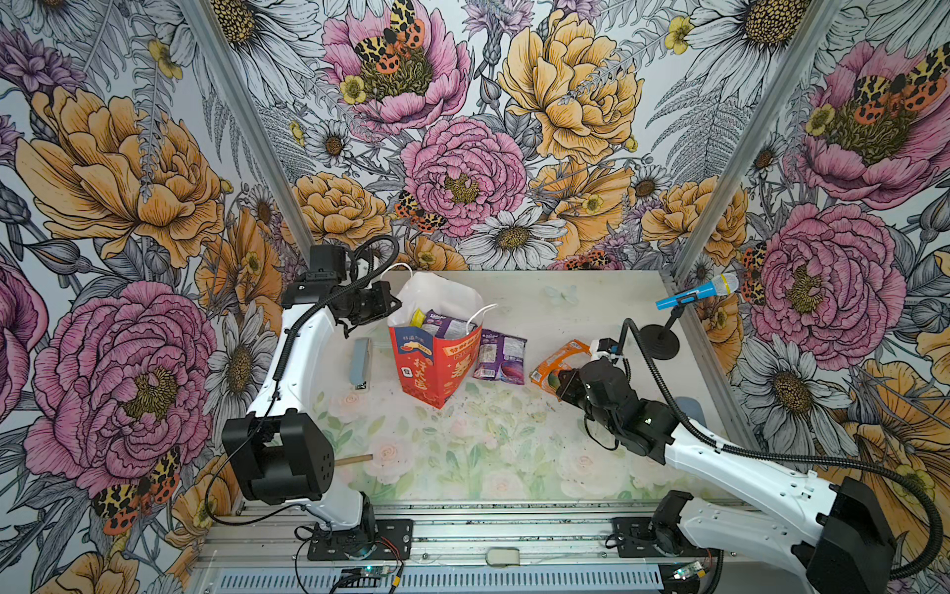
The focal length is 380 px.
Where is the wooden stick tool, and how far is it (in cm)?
(358, 459), 86.6 cm
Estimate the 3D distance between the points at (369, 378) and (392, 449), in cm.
20.3
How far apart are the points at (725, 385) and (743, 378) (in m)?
0.059
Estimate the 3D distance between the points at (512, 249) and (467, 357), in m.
0.495
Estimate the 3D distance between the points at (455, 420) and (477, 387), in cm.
10.4
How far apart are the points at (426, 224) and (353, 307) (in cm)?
51.6
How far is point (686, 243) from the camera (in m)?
1.193
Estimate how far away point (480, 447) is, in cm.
88.0
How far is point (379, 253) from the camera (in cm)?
122.2
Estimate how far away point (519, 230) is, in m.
1.151
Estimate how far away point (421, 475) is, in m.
0.839
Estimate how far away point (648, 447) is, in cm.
56.2
